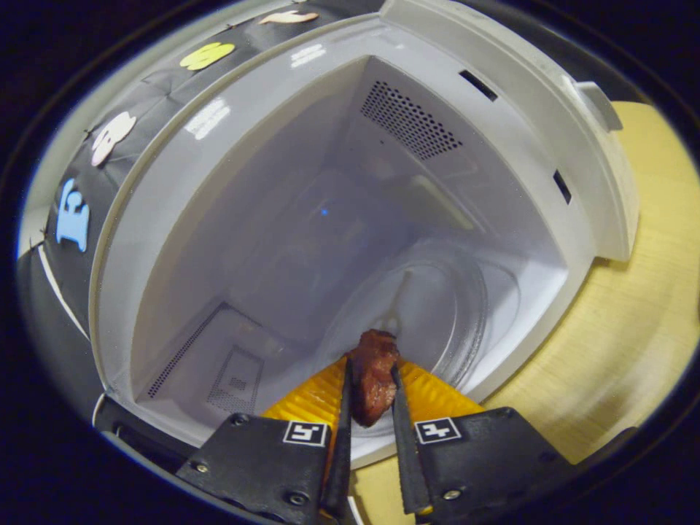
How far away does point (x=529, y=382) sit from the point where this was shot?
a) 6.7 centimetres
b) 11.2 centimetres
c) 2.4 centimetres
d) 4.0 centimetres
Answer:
b
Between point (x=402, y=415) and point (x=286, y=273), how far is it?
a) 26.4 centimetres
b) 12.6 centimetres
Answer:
a
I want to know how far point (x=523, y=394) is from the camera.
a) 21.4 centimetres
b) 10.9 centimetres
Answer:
b
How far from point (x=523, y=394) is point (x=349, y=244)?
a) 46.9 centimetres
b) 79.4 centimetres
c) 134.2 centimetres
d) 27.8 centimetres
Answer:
d
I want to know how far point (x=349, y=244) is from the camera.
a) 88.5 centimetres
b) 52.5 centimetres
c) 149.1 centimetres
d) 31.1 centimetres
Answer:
d
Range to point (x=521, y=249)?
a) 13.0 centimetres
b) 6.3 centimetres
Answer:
a
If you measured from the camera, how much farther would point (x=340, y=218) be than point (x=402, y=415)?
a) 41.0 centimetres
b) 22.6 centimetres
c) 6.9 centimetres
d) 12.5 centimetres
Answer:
b
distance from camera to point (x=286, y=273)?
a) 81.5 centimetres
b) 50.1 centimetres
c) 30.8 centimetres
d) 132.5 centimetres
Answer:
c
